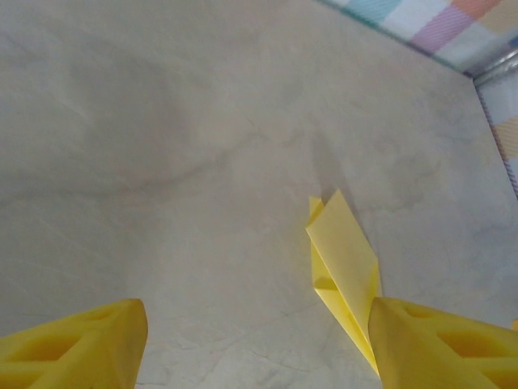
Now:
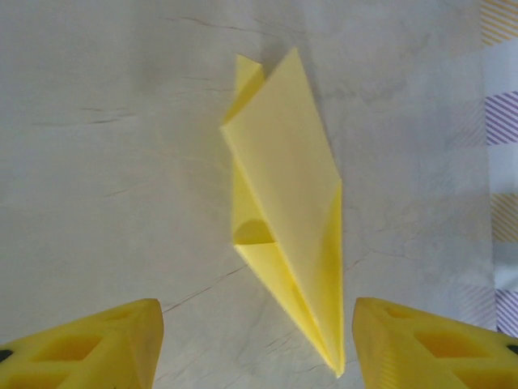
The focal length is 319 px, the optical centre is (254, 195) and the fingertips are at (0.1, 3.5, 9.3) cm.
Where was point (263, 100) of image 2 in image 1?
[322, 217]
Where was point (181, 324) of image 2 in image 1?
[290, 325]
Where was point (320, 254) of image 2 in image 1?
[365, 299]
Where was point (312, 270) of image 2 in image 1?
[360, 306]
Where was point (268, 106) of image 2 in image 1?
[325, 219]
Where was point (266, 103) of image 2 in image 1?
[324, 218]
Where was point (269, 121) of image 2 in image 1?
[326, 226]
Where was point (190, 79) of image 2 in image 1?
[289, 210]
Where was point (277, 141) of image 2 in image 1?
[331, 235]
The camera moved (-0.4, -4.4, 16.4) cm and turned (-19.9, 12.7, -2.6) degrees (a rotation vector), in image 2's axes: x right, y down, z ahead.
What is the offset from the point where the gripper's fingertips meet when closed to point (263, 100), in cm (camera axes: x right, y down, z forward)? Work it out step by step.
Same point in image 1: (322, 217)
Lens distortion: small, but the point shifts too little to triangulate reliably
Estimated depth ≈ 13.8 cm
Right of the camera = (x − centre x) × depth / focal length = (263 − 254) × 13.8 / 319 = 0.4 cm
Down from the camera = (y − centre y) × depth / focal length = (100 − 195) × 13.8 / 319 = -4.1 cm
From the fingertips = (right, down, depth) − fingertips = (0.4, -4.1, 13.8) − (0.1, 3.5, 9.3) = (0.3, -7.6, 4.5) cm
Between the fingers? no
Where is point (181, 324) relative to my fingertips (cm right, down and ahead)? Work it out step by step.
Same point in image 1: (290, 325)
Lens distortion: small
Corrected for the turn = (290, 325) rotated by (19.9, -12.7, 2.6) degrees = (215, 207)
Disparity in y = 207 − 324 = -117 px
Pixels from centre = 207 − 195 = 12 px
Depth = (focal length × move down − pixels from centre × move ahead) / disparity = (319 × (-4.4) − 12 × 16.4) / (-117) = (-1403.6 − 196.8) / (-117) = -1600.4 / (-117) = 13.7 cm
Right of the camera = (x − centre x) × depth / focal length = (181 − 254) × 13.7 / 319 = -3.1 cm
Down from the camera = (y − centre y) × depth / focal length = (324 − 195) × 13.7 / 319 = 5.5 cm
From the fingertips = (right, down, depth) − fingertips = (-3.1, 5.5, 13.7) − (0.1, 3.5, 9.3) = (-3.2, 2.0, 4.4) cm
Between the fingers? no
